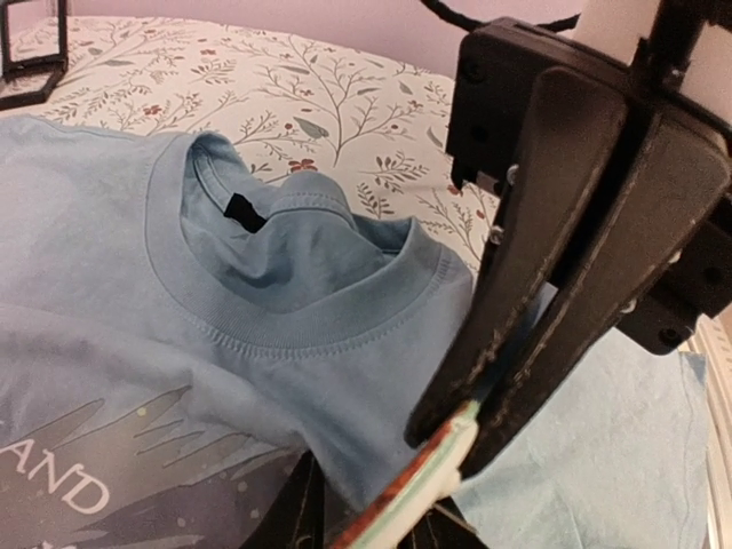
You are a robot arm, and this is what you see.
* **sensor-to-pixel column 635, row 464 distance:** 14.9 cm
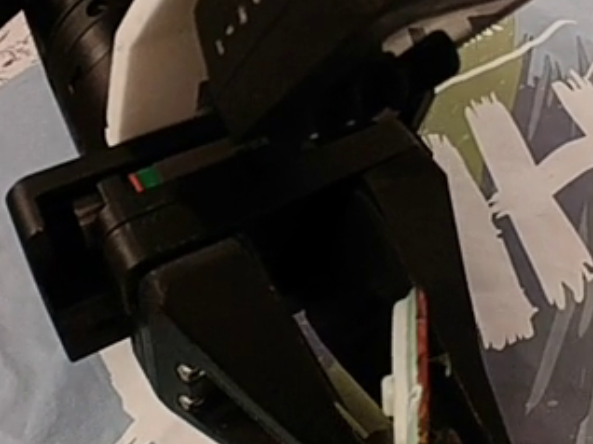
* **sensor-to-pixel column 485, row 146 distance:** 26.0 cm
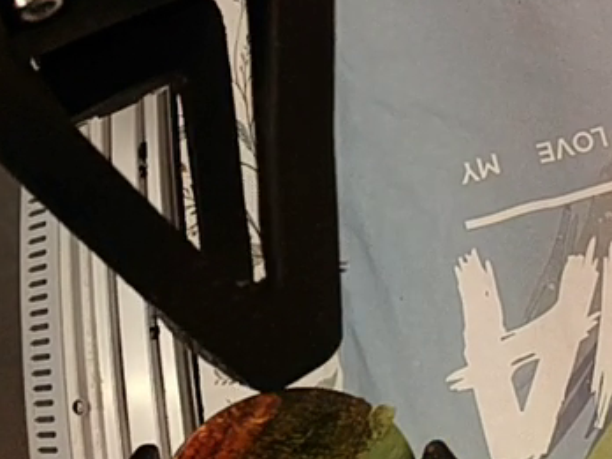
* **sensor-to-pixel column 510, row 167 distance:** 33.3 cm
